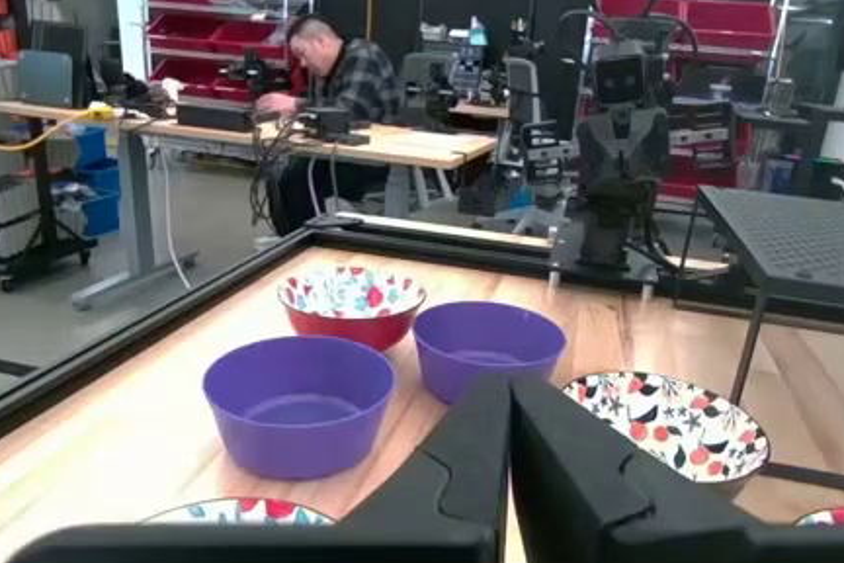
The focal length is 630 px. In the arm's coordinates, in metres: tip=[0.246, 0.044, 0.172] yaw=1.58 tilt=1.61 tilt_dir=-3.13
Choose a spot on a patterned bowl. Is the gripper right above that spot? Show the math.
Patterned bowl: pixel (684, 425)
Where the gripper would land: below the image
Offset right in the image ≈ 0.152 m
Offset up in the image ≈ 0.266 m
Image right, in the arm's axes = (cos(yaw), sin(yaw)) = (cos(1.58), sin(1.58)) = (-0.009, 1.000)
Image up, in the arm's axes = (-sin(yaw), cos(yaw)) = (-1.000, -0.009)
Move = offset right × image right + offset up × image up = 0.152 × (-0.009, 1.000) + 0.266 × (-1.000, -0.009) = (-0.267, 0.150) m
New position = tip + move = (0.246, 0.044) + (-0.267, 0.150) = (-0.021, 0.194) m
Length of the move = √((-0.267)² + 0.150²) = 0.306 m
Lined up (within 0.02 m)? 0.306 ≥ 0.02, so no
